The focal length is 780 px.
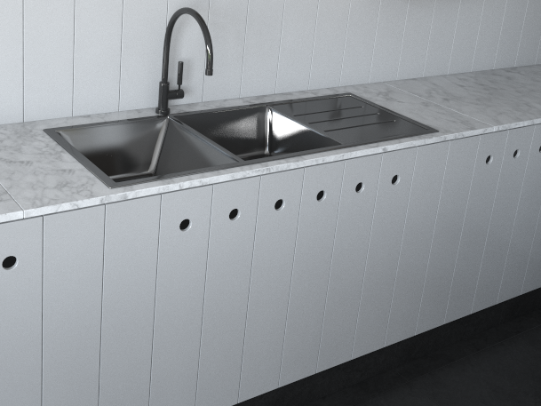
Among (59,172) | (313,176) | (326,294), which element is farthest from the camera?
(326,294)

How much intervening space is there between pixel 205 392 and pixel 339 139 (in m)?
0.85

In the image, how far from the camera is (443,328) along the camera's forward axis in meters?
2.99

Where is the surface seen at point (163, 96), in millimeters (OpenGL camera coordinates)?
(-337, 336, -2456)

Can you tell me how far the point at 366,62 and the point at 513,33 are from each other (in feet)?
2.91

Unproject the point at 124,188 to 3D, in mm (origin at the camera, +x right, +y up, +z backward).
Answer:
(-357, 36, -1930)

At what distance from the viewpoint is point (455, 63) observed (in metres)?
3.33

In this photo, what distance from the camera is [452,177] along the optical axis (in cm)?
266

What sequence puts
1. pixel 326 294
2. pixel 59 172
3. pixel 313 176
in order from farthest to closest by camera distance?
pixel 326 294 > pixel 313 176 > pixel 59 172

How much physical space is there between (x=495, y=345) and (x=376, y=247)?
2.80 feet

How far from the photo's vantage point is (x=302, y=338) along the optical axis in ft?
8.27

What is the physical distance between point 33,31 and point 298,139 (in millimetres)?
892

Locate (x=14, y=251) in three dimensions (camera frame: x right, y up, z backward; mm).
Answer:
(-578, -109, -1798)

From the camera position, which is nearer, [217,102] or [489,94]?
[217,102]

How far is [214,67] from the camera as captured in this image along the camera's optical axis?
261 centimetres

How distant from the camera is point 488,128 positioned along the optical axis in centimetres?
268

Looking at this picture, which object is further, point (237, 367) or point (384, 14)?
point (384, 14)

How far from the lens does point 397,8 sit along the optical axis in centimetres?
300

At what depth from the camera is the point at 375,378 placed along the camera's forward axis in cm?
284

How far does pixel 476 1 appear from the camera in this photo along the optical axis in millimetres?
3254

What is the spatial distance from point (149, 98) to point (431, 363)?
1416 millimetres

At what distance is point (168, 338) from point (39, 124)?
72 centimetres

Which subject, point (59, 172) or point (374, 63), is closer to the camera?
point (59, 172)
